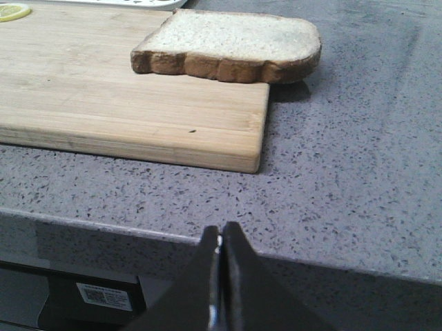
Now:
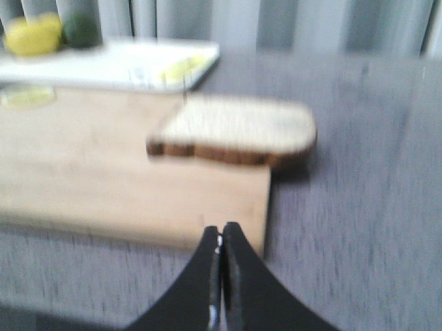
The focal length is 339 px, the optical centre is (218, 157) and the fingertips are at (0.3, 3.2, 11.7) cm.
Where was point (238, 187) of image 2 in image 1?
[233, 100]
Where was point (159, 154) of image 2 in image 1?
[145, 68]
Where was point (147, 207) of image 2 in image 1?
[133, 120]
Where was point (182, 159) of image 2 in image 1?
[171, 74]
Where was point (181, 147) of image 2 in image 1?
[170, 59]
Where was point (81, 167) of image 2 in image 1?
[60, 82]
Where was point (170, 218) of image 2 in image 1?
[158, 131]
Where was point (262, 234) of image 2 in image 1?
[259, 145]
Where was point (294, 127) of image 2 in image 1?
[296, 38]
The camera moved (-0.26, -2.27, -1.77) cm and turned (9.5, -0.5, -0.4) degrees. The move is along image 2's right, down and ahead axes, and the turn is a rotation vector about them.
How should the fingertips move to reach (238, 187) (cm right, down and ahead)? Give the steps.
Same point in image 1: (233, 100)
Lens distortion: small
Corrected for the turn = (233, 100) rotated by (-9.5, 0.5, 0.4) degrees = (236, 157)
Parallax in y = 157 − 187 = -30 px
Pixels from centre = 157 − 157 = 0 px
Depth = (focal length × move down − pixels from centre × move ahead) / parallax = (339 × (-2.27) − 0 × (-1.77)) / (-30) = (-769.53 − 0) / (-30) = -769.53 / (-30) = 25.7 cm
Right of the camera = (x − centre x) × depth / focal length = (238 − 218) × 25.7 / 339 = 1.5 cm
Down from the camera = (y − centre y) × depth / focal length = (187 − 157) × 25.7 / 339 = 2.3 cm
From the fingertips = (right, down, depth) − fingertips = (1.5, 2.3, 25.7) − (0.3, 3.2, 11.7) = (1.2, -0.9, 14.0) cm
Is that point where the fingertips would close? no
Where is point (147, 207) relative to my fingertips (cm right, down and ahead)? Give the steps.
Same point in image 1: (133, 120)
Lens distortion: small
Corrected for the turn = (133, 120) rotated by (-9.5, 0.5, 0.4) degrees = (137, 176)
Parallax in y = 176 − 207 = -31 px
Pixels from centre = 176 − 157 = 19 px
Depth = (focal length × move down − pixels from centre × move ahead) / parallax = (339 × (-2.27) − 19 × (-1.77)) / (-31) = (-769.53 − (-33.63)) / (-31) = -735.9 / (-31) = 23.7 cm
Right of the camera = (x − centre x) × depth / focal length = (147 − 218) × 23.7 / 339 = -5.0 cm
Down from the camera = (y − centre y) × depth / focal length = (207 − 157) × 23.7 / 339 = 3.5 cm
From the fingertips = (right, down, depth) − fingertips = (-5.0, 3.5, 23.7) − (0.3, 3.2, 11.7) = (-5.3, 0.3, 12.0) cm
Is that point where the fingertips would close? no
